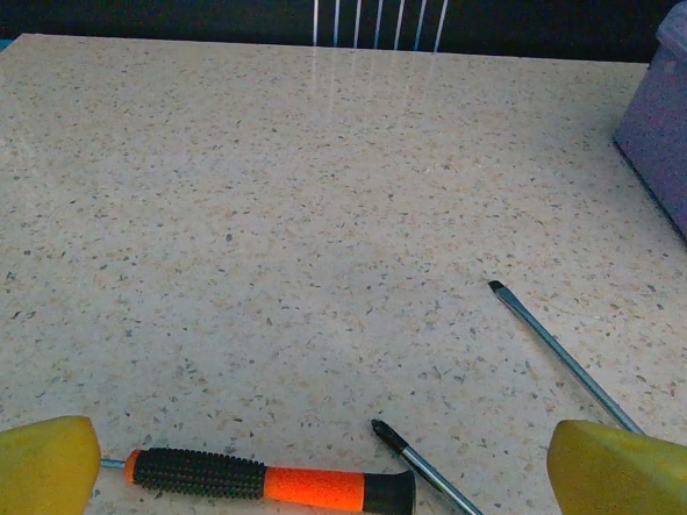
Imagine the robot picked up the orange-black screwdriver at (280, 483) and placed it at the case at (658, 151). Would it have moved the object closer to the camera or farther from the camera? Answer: farther
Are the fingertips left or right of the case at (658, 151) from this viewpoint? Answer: left
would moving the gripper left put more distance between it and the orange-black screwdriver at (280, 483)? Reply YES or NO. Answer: NO
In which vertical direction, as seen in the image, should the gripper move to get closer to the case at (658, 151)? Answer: up
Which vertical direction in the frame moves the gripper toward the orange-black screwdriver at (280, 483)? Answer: down
